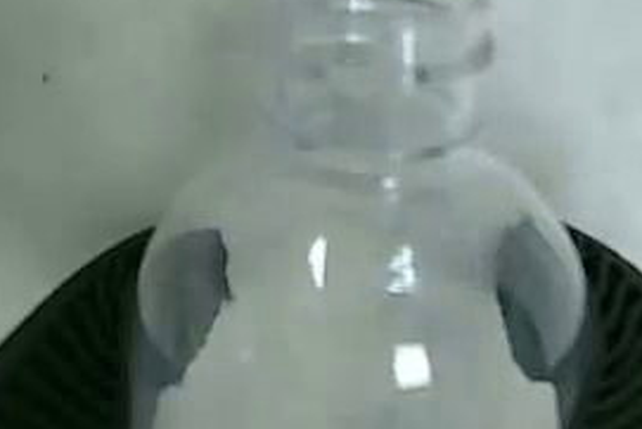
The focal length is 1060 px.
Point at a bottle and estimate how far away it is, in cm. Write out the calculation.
Pixel: (361, 290)
Opposite edges: (142, 331), (578, 336)
Span in the image = √((578 - 142)² + (336 - 331)²) = 436 px
Real span ≈ 4.6 cm
Distance = focal length × real span / span in the image = 1060 × 4.6 / 436 = 11.2 cm
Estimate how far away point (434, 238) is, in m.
0.119
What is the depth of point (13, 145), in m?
0.126
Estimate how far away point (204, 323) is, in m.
0.120
